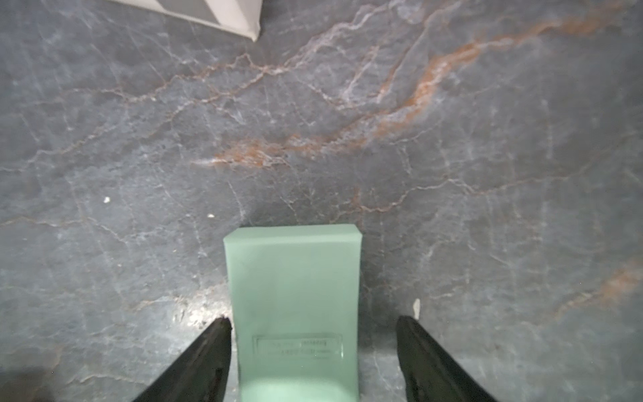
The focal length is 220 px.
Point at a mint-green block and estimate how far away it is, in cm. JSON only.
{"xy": [293, 267], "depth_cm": 8.3}
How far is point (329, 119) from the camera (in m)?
0.092
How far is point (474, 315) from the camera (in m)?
0.099
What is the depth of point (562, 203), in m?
0.092
